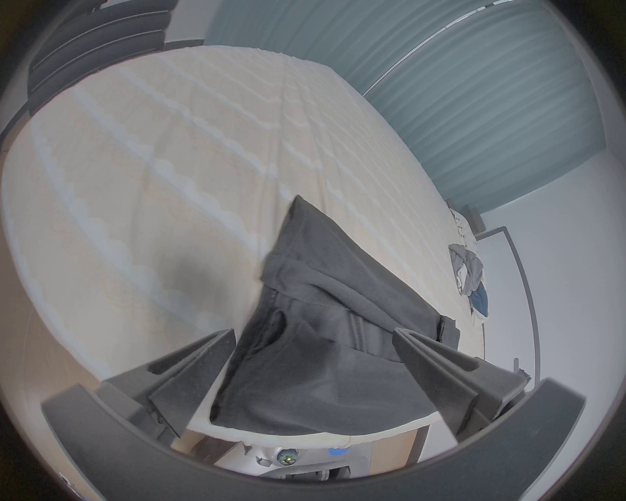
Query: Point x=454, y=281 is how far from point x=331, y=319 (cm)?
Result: 70.3 cm
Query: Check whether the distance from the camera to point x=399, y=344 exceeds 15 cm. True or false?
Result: False
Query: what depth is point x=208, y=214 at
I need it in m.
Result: 0.127 m
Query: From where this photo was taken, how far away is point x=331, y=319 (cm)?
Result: 15.7 cm
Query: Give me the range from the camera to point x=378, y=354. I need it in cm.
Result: 17.7 cm
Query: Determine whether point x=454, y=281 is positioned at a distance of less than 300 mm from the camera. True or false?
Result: False
